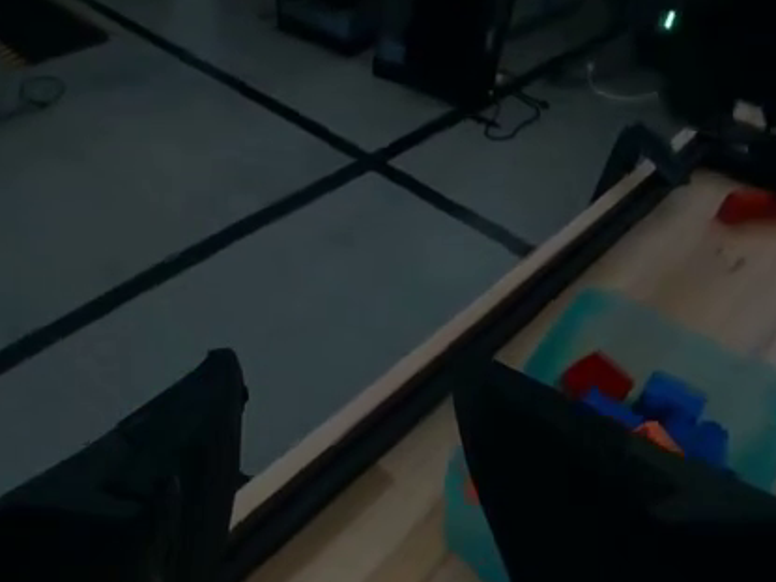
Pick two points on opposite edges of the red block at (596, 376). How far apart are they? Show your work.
Actual size ≈ 4.0 cm
Opposite edges: (563, 375), (629, 377)
Apparent size = sqrt((629 - 563)^2 + (377 - 375)^2) = 66 px
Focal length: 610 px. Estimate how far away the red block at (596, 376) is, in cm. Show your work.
Depth = focal length * actual size / apparent size = 610 * 4.0 / 66 = 37.0 cm
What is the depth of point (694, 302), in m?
0.467
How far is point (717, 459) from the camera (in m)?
0.324
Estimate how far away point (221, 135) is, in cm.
225.4
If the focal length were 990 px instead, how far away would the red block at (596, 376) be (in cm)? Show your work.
Depth = focal length * actual size / apparent size = 990 * 4.0 / 66 = 60.0 cm
